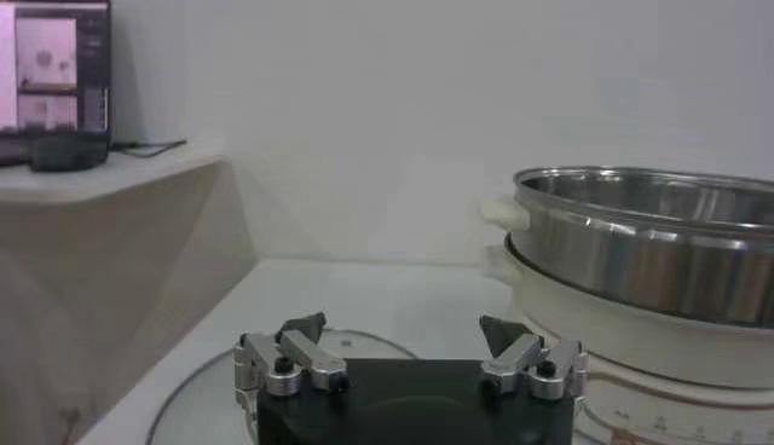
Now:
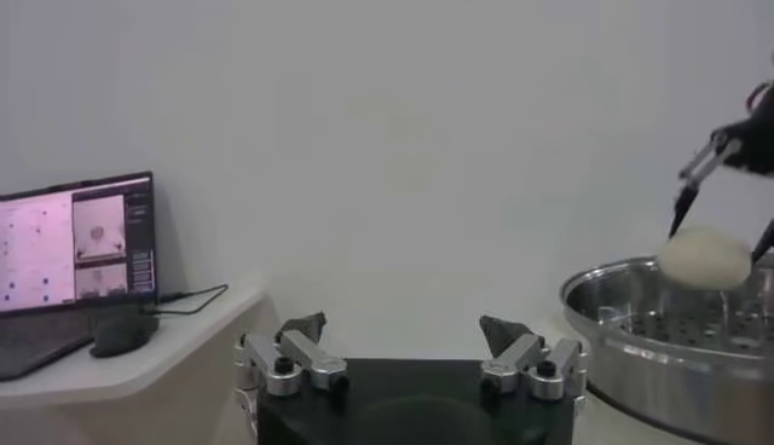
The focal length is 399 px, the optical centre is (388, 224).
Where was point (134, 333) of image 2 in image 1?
[77, 154]
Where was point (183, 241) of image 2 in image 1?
[142, 87]
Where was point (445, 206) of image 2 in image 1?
[422, 93]
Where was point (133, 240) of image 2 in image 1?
[85, 73]
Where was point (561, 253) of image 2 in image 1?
[527, 161]
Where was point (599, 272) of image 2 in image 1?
[556, 172]
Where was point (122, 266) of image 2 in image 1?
[72, 100]
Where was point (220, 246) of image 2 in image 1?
[183, 98]
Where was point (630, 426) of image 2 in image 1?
[549, 288]
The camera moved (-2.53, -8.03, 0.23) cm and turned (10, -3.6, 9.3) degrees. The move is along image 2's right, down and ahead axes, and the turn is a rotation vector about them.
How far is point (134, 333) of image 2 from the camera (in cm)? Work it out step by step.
In image 1: (77, 154)
Lens distortion: small
Corrected for the turn = (77, 154) rotated by (-10, 3.6, -9.3) degrees = (115, 272)
Parallax in y = 272 − 333 = -61 px
Pixels from centre = 272 − 224 = 48 px
Depth = (focal length × move down − pixels from centre × move ahead) / parallax = (399 × (-8.03) − 48 × 0.23) / (-61) = (-3203.97 − 11.04) / (-61) = -3215.01 / (-61) = 52.7 cm
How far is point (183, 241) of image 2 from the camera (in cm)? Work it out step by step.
In image 1: (142, 87)
Lens distortion: small
Corrected for the turn = (142, 87) rotated by (-10, 3.6, -9.3) degrees = (171, 200)
Parallax in y = 200 − 241 = -41 px
Pixels from centre = 200 − 224 = -24 px
Depth = (focal length × move down − pixels from centre × move ahead) / parallax = (399 × (-8.03) − (-24) × 0.23) / (-41) = (-3203.97 − (-5.52)) / (-41) = -3198.45 / (-41) = 78.0 cm
